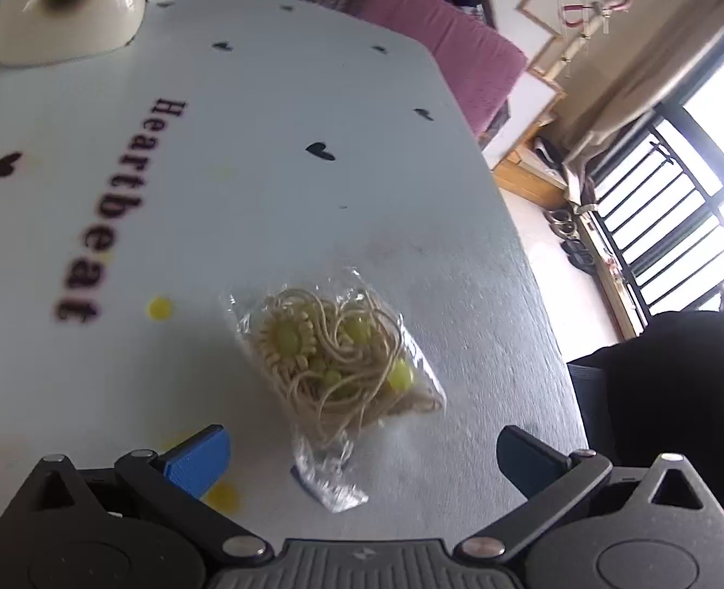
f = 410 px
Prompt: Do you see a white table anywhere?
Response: yes

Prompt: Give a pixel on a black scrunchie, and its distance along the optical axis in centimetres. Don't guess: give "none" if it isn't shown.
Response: none

